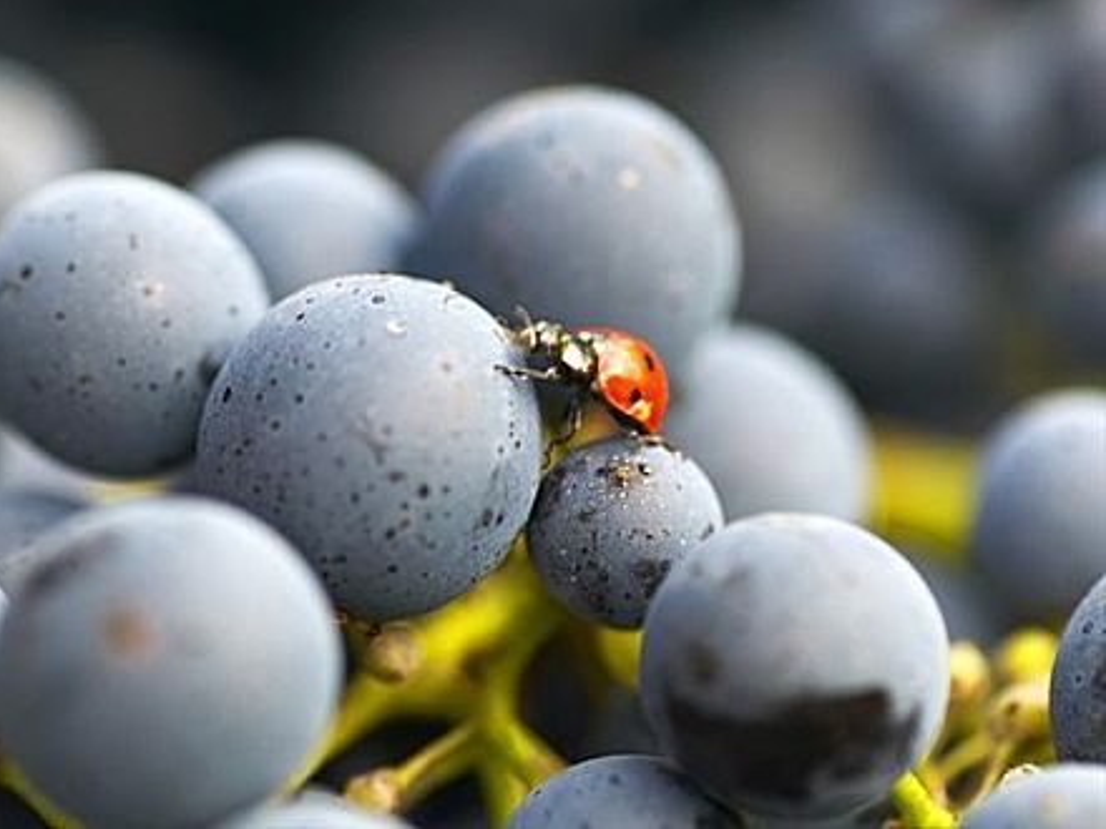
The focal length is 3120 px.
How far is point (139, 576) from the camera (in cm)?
10.4
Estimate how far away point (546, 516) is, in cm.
12.1
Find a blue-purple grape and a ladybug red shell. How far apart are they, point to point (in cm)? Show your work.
Blue-purple grape: at (378, 438), depth ≈ 11.4 cm
Ladybug red shell: at (629, 378), depth ≈ 12.3 cm
Difference in the image plane ≈ 1.0 cm
Depth difference = 12.3 - 11.4 = 0.9 cm
Straight-line distance = sqrt(difference in the image plane^2 + depth difference^2) = sqrt(1.0^2 + 0.9^2) = 1.3 cm
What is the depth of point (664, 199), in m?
0.135
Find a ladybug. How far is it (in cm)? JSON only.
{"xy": [596, 373], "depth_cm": 12.3}
